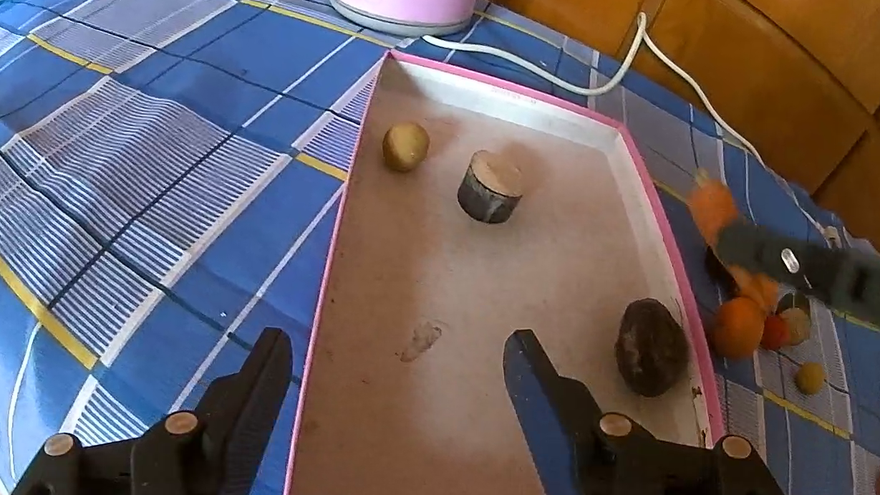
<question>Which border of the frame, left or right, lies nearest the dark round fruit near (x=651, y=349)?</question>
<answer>right</answer>
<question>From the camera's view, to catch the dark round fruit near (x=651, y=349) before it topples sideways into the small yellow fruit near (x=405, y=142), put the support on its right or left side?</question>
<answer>left</answer>
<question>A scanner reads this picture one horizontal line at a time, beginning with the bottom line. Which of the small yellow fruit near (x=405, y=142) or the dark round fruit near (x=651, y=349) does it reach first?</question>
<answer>the dark round fruit</answer>
